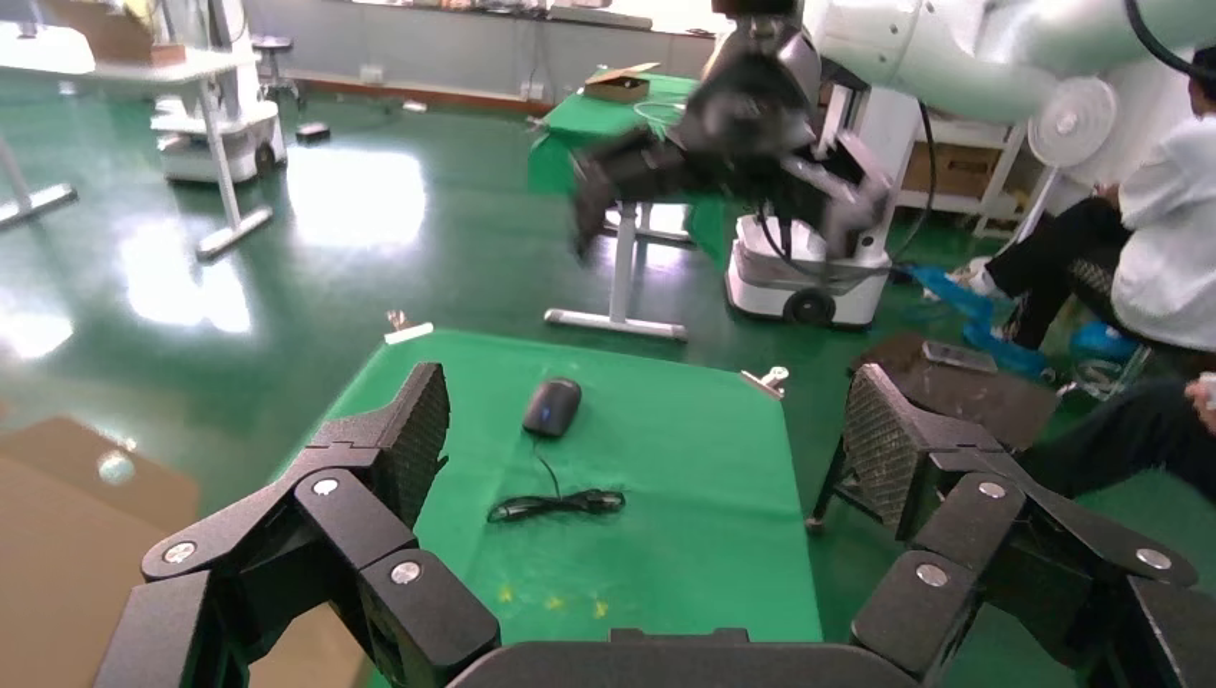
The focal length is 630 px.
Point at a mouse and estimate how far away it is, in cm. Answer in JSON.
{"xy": [552, 406], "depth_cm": 68.3}
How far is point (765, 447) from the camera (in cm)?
67.0
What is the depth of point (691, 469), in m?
0.642
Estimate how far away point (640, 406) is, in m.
0.715
